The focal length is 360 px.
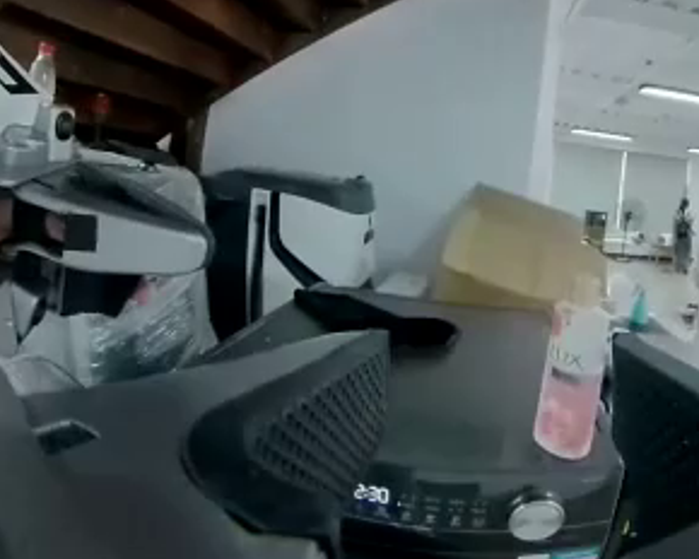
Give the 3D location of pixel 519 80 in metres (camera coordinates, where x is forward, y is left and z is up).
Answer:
(1.434, -0.768, 0.939)

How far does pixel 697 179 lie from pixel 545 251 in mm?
5319

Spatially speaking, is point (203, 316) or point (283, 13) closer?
point (203, 316)

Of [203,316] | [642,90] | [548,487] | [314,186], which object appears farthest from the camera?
[642,90]

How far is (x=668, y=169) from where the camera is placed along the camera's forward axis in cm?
389.6

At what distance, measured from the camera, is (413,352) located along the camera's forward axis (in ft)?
2.225

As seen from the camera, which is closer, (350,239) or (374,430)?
(374,430)

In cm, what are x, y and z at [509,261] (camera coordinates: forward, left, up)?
(111.8, -50.3, 3.9)

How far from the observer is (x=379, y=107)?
1666 mm

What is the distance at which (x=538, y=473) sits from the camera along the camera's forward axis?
37.8cm

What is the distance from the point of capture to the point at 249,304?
4.993ft

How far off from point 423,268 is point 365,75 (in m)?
1.004

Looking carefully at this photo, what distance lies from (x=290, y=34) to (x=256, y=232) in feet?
3.313

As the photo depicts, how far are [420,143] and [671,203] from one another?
17.183 ft

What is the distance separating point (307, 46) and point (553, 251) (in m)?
1.502

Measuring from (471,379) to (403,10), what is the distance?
5.498ft

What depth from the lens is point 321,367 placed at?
96 mm

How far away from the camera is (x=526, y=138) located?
1521 millimetres

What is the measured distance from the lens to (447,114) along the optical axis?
1.587 m

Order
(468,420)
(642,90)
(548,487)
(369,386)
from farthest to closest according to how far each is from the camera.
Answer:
(642,90) > (468,420) > (548,487) > (369,386)

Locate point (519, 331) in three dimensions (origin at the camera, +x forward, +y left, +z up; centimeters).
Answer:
(75.2, -34.9, -12.8)

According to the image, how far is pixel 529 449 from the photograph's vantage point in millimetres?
412

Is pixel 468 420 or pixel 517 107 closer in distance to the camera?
pixel 468 420
